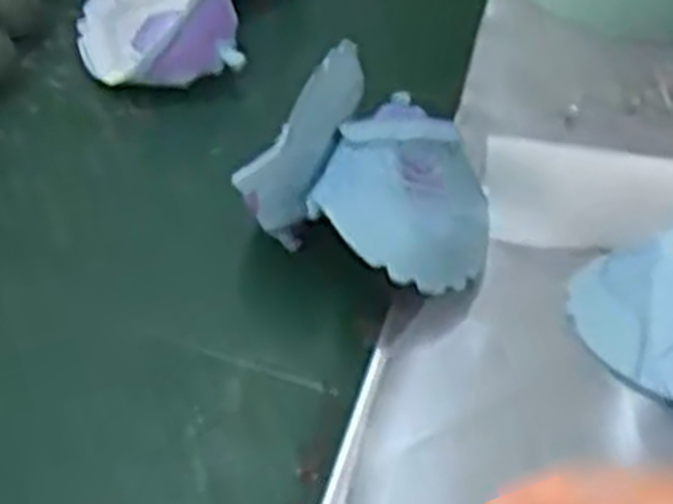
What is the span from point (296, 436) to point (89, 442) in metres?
0.14

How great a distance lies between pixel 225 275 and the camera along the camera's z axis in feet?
2.69

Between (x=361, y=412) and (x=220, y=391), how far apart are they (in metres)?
0.10

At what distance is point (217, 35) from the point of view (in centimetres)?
93.1

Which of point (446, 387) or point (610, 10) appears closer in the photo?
point (446, 387)

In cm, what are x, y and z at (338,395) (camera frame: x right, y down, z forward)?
(0.1, 9.6, 75.3)

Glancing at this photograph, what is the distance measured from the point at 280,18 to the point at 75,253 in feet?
1.09

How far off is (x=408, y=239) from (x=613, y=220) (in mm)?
158

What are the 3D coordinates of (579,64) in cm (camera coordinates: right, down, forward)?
(19.9, -15.4, 95.0)

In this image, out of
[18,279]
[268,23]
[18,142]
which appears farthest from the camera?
[268,23]

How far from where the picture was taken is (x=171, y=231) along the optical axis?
841 mm

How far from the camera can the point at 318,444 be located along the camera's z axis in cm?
73.2

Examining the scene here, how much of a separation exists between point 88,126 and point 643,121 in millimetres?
444

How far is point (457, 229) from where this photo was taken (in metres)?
0.78

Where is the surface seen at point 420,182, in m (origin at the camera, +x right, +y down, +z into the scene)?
(0.057, -0.048, 0.773)

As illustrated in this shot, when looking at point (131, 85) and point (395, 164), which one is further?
point (131, 85)

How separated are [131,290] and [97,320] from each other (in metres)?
0.04

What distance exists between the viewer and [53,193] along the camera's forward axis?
33.91 inches

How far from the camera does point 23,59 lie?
0.97 metres

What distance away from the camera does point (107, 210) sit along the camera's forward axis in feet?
2.79

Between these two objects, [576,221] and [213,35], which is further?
[213,35]

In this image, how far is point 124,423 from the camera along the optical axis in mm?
737

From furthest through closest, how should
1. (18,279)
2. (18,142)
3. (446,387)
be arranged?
(18,142) → (18,279) → (446,387)
